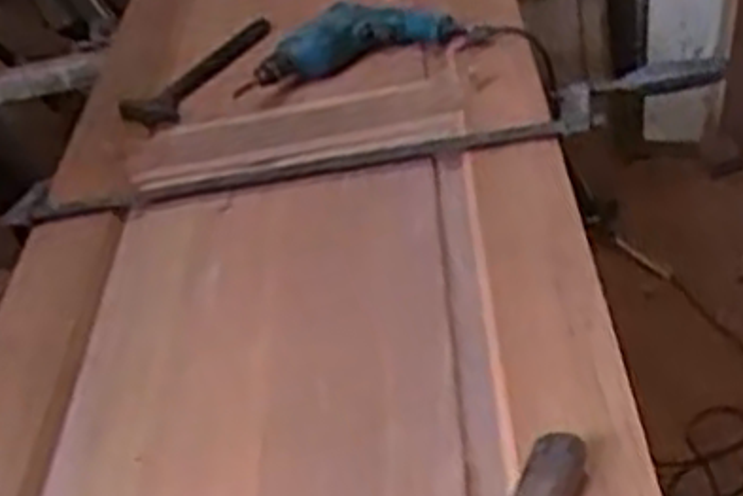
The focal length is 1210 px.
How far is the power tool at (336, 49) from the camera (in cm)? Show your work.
Edge pixels: (234, 92), (466, 30)
Physical size parallel to the image plane ~ 32.3 cm
Apparent size = sqrt((466 - 234)**2 + (92 - 30)**2) = 240 px
Depth = focal length * physical size / apparent size = 1210 * 32.3 / 240 = 162.8 cm
